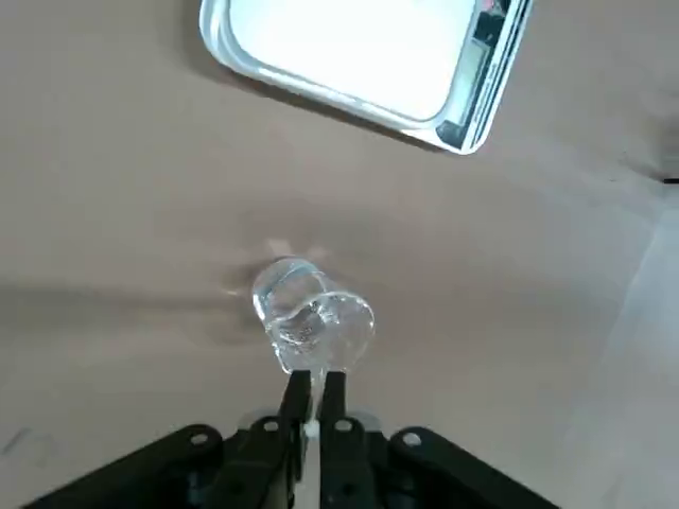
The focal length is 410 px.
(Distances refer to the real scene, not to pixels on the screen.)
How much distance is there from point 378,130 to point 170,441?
0.235m

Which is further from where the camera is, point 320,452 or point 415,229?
point 415,229

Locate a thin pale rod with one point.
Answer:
(312, 427)

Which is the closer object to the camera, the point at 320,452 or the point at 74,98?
the point at 320,452

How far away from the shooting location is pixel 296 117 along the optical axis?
25.5 cm

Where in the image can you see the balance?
[362, 53]

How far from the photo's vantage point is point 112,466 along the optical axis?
0.305 feet

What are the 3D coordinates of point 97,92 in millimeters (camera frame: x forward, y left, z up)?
(208, 124, 85)

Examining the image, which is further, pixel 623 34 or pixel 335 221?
pixel 623 34

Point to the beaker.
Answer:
(308, 314)

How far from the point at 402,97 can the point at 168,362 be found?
0.223m

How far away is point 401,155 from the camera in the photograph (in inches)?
11.67

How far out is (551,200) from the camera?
1.246ft

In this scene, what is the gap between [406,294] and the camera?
33.9 centimetres

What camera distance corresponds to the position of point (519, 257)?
385 millimetres

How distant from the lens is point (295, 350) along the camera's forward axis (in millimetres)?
273

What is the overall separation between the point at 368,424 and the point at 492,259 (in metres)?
0.184

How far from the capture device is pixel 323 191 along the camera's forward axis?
27.8 centimetres

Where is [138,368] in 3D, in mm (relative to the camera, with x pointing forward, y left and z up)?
(261, 129, -69)

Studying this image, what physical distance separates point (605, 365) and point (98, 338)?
56.0 cm
